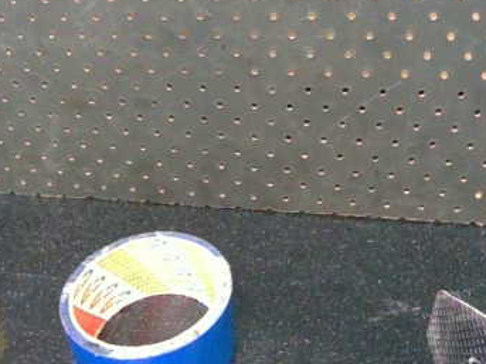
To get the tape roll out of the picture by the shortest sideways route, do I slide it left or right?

left

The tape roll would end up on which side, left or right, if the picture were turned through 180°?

right

